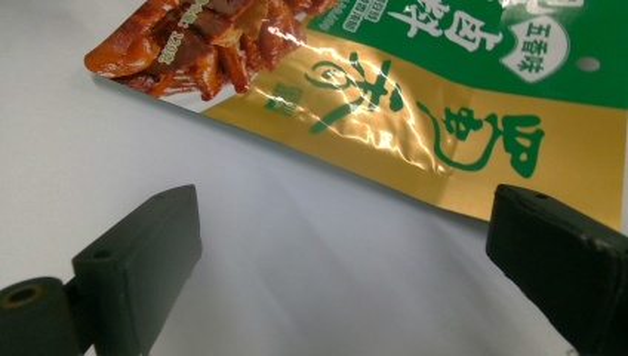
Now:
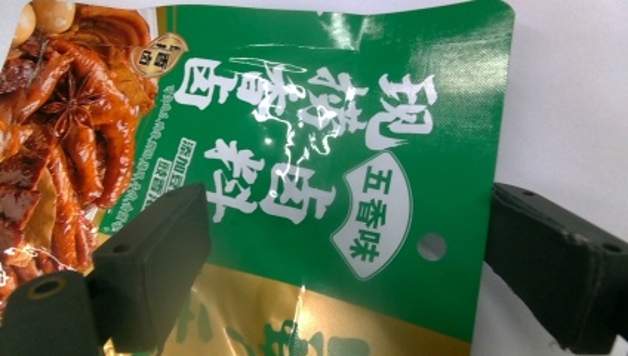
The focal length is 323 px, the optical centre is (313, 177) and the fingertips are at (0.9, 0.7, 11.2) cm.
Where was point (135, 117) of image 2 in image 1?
out of view
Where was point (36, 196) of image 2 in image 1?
[248, 1]
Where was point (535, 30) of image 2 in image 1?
out of view
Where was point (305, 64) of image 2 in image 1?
out of view
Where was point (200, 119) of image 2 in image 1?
out of view
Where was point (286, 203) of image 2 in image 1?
[463, 36]
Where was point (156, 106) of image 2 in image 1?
out of view
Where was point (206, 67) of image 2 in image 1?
out of view
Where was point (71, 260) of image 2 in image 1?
[277, 44]
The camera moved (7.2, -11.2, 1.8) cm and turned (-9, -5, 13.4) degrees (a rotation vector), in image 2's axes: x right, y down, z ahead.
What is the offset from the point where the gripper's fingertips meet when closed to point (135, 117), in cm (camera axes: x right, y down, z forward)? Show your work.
Same point in image 1: out of view, so can't triangulate
Depth by eye ≈ 13.2 cm
Right of the camera = (x - centre x) * depth / focal length = (135 - 313) * 13.2 / 323 = -7.3 cm
Down from the camera = (y - centre y) * depth / focal length = (117 - 177) * 13.2 / 323 = -2.5 cm
Offset = (right, down, depth) - fingertips = (-7.3, -2.5, 13.2) - (0.9, 0.7, 11.2) = (-8.2, -3.2, 2.0) cm
Would the fingertips close on that exact spot? no
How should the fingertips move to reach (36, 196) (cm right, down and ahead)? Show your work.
Same point in image 1: (248, 1)
Lens distortion: small
Corrected for the turn = (248, 1) rotated by (9, 5, -13.4) degrees = (224, -47)
Disparity in y = -47 - 196 = -243 px
Pixels from centre = -47 - 177 = -224 px
Depth = (focal length * move down - pixels from centre * move ahead) / disparity = (323 * (-11.2) - (-224) * 1.8) / (-243) = (-3617.6 - (-403.2)) / (-243) = -3214.4 / (-243) = 13.2 cm
Right of the camera = (x - centre x) * depth / focal length = (36 - 313) * 13.2 / 323 = -11.3 cm
Down from the camera = (y - centre y) * depth / focal length = (196 - 177) * 13.2 / 323 = 0.8 cm
Offset = (right, down, depth) - fingertips = (-11.3, 0.8, 13.2) - (0.9, 0.7, 11.2) = (-12.2, 0.1, 2.0) cm
Would the fingertips close on that exact spot? no
